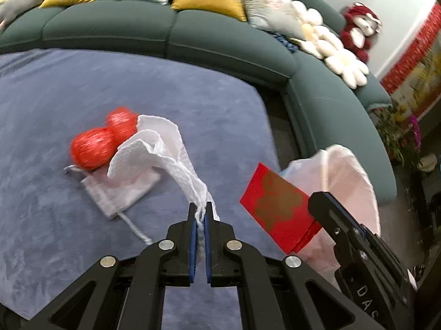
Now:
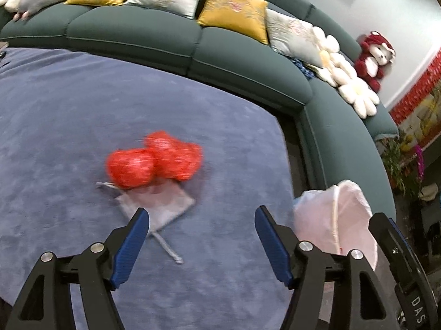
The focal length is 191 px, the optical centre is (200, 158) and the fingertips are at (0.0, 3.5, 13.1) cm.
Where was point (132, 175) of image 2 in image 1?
[91, 154]
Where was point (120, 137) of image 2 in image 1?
[87, 121]
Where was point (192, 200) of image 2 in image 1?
[157, 176]
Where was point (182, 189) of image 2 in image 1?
[147, 165]
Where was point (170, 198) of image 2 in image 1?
[136, 175]
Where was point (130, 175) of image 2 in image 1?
[89, 154]
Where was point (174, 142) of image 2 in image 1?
[133, 115]
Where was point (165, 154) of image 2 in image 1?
[123, 127]
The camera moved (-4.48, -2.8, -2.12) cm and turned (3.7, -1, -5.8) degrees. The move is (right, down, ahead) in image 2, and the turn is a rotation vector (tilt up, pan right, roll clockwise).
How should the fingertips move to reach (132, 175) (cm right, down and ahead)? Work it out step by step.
In image 1: (91, 154)
Lens distortion: too large to triangulate
Estimated depth ≈ 24.1 cm
Right of the camera ≈ -9.0 cm
Down from the camera ≈ 2.3 cm
Offset = (right, down, depth) - fingertips = (-9.0, 2.3, 24.1) - (0.0, 3.5, 13.1) = (-9.0, -1.2, 11.0) cm
Between the fingers? no
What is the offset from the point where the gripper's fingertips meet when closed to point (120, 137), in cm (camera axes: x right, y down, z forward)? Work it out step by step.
In image 1: (87, 121)
Lens distortion: too large to triangulate
Estimated depth ≈ 31.8 cm
Right of the camera ≈ -14.3 cm
Down from the camera ≈ -3.7 cm
Offset = (right, down, depth) - fingertips = (-14.3, -3.7, 31.8) - (0.0, 3.5, 13.1) = (-14.3, -7.2, 18.7) cm
Between the fingers? no
